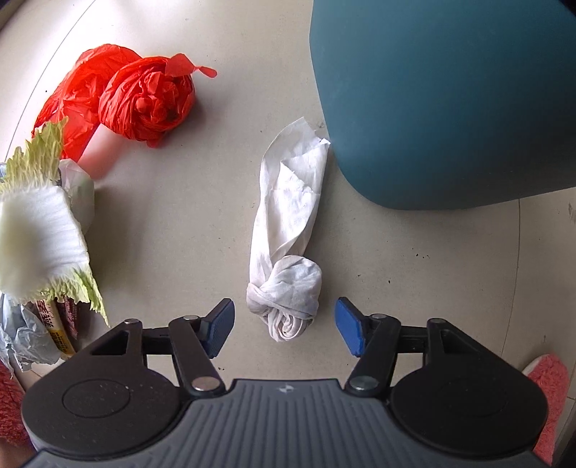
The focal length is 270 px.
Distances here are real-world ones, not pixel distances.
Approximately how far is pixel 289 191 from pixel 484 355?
0.458 ft

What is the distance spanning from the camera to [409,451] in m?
0.037

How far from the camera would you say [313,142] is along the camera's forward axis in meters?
0.184

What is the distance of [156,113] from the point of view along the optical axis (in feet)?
0.507

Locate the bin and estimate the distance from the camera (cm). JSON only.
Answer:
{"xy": [450, 108], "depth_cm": 7.2}

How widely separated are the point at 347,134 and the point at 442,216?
0.371ft

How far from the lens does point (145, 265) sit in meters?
0.179

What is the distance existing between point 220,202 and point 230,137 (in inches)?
2.05

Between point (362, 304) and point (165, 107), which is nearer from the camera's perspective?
point (165, 107)

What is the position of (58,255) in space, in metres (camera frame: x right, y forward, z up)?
(-0.160, 0.137, -0.011)

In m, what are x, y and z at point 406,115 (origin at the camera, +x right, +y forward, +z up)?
(0.049, 0.094, 0.051)

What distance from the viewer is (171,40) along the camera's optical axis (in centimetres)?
19.7

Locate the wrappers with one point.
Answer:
(54, 324)

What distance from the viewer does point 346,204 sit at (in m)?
0.195

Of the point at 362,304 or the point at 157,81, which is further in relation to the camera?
the point at 362,304

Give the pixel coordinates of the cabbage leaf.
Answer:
(36, 230)

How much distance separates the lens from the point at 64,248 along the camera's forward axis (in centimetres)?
13.9

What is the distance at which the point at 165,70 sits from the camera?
0.138 m

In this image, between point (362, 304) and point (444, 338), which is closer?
point (444, 338)

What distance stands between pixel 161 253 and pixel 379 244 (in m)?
0.161
